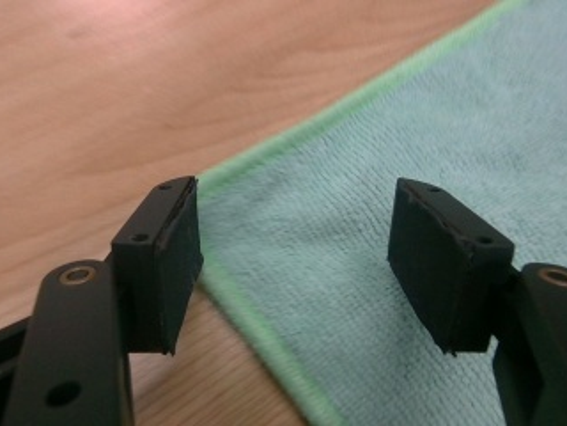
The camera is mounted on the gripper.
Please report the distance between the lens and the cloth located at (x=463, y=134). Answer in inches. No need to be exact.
Looks like 6 inches.

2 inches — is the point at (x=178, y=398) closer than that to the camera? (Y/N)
N

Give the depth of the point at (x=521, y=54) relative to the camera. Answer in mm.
It's roughly 159 millimetres from the lens.

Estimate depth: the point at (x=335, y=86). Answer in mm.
Roughly 145 millimetres from the viewpoint.

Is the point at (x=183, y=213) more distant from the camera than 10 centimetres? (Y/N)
N

